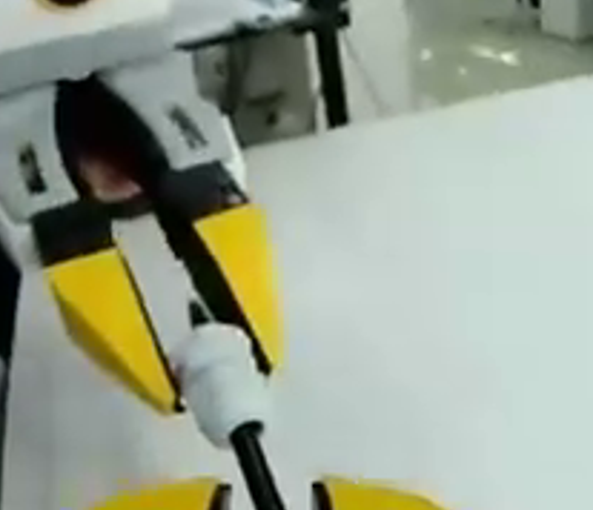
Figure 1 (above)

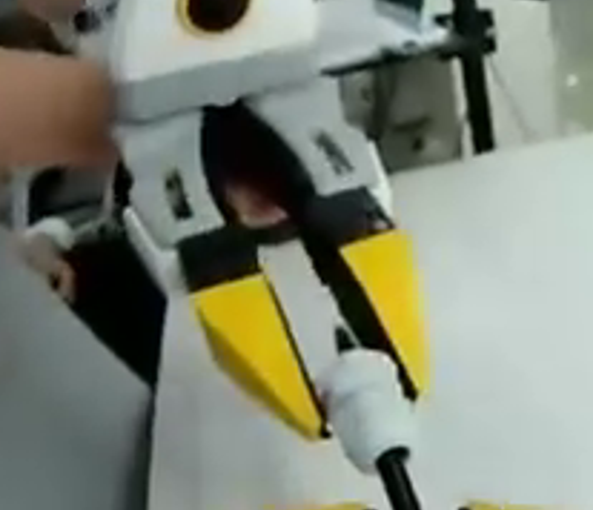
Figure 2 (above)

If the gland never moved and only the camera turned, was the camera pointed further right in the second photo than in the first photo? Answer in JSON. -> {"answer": "no"}
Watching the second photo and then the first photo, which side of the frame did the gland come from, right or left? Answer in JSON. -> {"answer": "right"}
